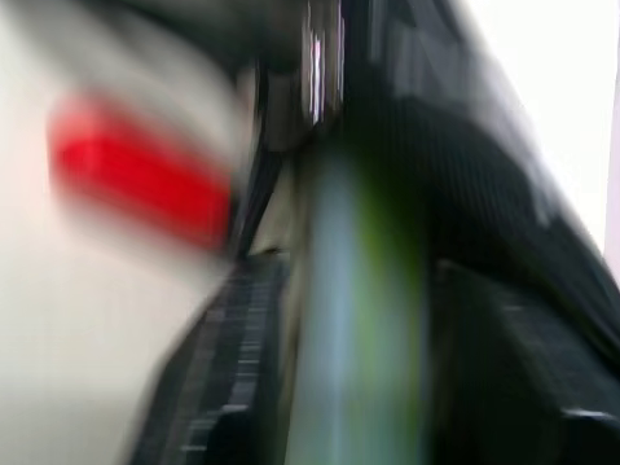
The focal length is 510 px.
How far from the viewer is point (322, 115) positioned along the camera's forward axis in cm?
9.8

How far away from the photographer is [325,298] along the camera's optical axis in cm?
9.4

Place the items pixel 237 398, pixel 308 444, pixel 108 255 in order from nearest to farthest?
pixel 237 398
pixel 308 444
pixel 108 255

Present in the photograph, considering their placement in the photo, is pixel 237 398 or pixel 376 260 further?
pixel 376 260

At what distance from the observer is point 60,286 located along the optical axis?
4.42 inches

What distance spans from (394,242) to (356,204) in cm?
1.0

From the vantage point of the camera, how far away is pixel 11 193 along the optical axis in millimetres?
109

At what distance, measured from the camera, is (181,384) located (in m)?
0.062

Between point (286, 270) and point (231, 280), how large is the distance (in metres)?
0.010

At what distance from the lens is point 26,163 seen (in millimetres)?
111

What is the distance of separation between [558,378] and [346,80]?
0.196 feet

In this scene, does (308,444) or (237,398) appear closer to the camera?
(237,398)

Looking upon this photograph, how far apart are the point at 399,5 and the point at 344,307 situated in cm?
5.6

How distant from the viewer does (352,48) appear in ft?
0.296

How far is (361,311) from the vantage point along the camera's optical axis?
94 mm

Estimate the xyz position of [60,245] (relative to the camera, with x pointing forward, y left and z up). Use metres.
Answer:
(0.113, 0.054, -0.003)

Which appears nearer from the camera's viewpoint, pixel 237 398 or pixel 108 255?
pixel 237 398

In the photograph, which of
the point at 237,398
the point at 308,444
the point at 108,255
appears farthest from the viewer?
the point at 108,255

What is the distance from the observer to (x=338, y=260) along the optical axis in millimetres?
97

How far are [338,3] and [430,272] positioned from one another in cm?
5.3

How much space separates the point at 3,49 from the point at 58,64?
0.43 inches

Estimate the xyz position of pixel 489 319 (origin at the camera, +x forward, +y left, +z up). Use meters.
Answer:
(0.077, -0.027, -0.013)

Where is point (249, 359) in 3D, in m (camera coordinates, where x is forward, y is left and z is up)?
(0.064, 0.007, -0.016)
